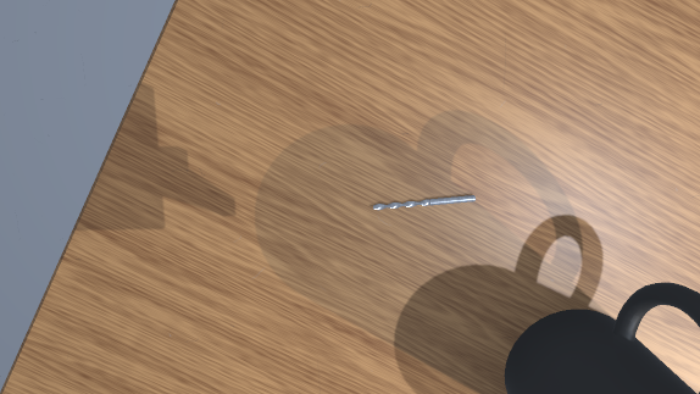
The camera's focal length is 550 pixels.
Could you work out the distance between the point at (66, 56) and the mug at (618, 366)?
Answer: As the crow flies, the point at (66, 56) to the mug at (618, 366) is 105.5 centimeters.
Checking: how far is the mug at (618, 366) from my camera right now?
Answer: Looking through the camera, the mug at (618, 366) is about 23.3 centimeters away.
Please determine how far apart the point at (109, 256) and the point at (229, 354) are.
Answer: The straight-line distance between the point at (109, 256) and the point at (229, 354) is 8.0 centimeters.
